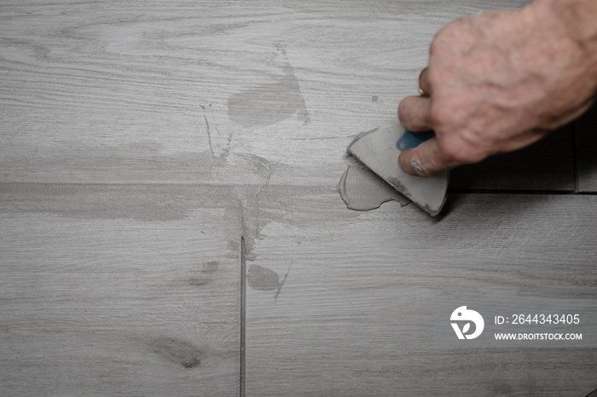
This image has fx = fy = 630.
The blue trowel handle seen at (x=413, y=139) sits 44 cm from the camera.
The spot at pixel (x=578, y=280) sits 46 cm from the camera.
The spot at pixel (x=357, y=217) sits 45 cm from the camera.
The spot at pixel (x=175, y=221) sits 44 cm from the camera.
